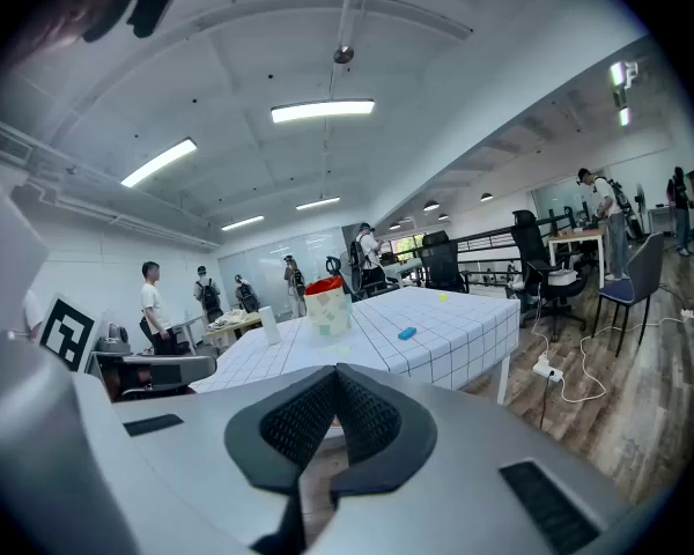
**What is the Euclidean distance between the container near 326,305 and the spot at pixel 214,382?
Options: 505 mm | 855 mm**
505 mm

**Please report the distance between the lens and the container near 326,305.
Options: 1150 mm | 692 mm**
692 mm

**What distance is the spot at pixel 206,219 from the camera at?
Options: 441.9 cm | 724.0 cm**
441.9 cm

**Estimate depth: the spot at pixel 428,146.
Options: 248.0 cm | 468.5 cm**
248.0 cm

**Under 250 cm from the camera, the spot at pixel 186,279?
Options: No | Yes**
No

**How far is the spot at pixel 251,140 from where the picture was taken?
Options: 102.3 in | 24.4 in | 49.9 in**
102.3 in

